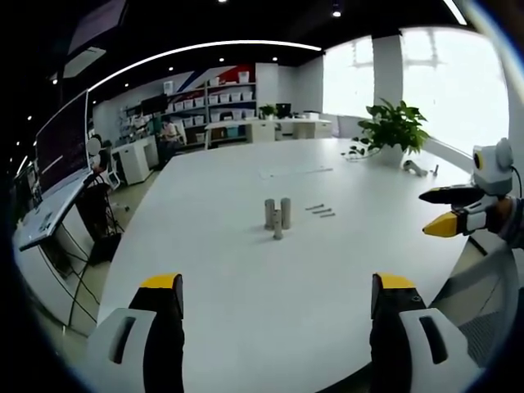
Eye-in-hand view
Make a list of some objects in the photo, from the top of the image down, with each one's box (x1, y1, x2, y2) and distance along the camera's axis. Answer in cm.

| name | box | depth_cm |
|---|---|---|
| white storage bin | [238, 71, 250, 84] | 413.1 |
| white storage bin | [242, 92, 253, 101] | 444.7 |
| white storage bin | [231, 93, 242, 102] | 435.8 |
| black monitor | [141, 94, 168, 115] | 264.8 |
| white storage bin | [208, 95, 219, 105] | 421.2 |
| white storage bin | [194, 97, 205, 107] | 413.6 |
| green potted plant | [349, 98, 429, 167] | 65.4 |
| green potted plant | [260, 104, 277, 120] | 310.9 |
| white storage bin | [244, 109, 255, 119] | 467.2 |
| white storage bin | [232, 110, 242, 120] | 461.2 |
| white storage bin | [210, 112, 220, 123] | 447.8 |
| white desk | [205, 119, 332, 150] | 276.1 |
| white desk | [111, 136, 159, 185] | 243.2 |
| white desk | [98, 139, 468, 393] | 31.6 |

